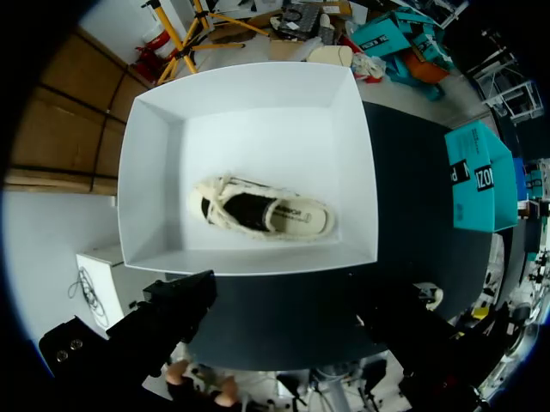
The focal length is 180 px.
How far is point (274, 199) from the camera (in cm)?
27.8
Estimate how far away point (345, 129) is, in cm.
27.9
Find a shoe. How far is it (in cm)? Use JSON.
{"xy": [254, 209], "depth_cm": 27.9}
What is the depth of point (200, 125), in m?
0.33
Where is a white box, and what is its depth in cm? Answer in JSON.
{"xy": [276, 124], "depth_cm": 33.9}
